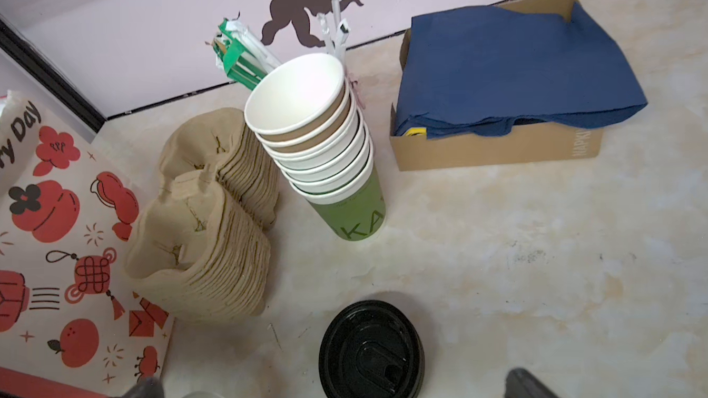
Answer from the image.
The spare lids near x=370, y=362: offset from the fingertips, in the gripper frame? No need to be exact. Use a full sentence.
Using the gripper's own axes, the move from the fingertips to the spare lids near x=370, y=362 is 3 centimetres to the right, 18 centimetres down and 16 centimetres forward.
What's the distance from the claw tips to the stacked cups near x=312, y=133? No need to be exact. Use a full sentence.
The straight-line distance between the gripper tips and the stacked cups near x=312, y=133 is 20 centimetres.
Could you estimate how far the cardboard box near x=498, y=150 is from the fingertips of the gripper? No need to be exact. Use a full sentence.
The cardboard box near x=498, y=150 lies roughly 34 centimetres from the fingertips.
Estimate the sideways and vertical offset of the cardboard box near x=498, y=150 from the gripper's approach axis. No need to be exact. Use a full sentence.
Aligning the claw with the cardboard box near x=498, y=150 in the gripper frame takes 17 centimetres to the right and 4 centimetres down.
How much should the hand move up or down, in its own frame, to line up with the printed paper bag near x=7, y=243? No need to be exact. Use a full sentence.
In the gripper's own frame, the vertical correction needed to align with the printed paper bag near x=7, y=243 is 8 centimetres down.
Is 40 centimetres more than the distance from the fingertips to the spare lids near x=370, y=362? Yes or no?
yes
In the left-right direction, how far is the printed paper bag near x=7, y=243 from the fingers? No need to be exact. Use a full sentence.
In the left-right direction, the printed paper bag near x=7, y=243 is displaced from the claw by 28 centimetres to the left.
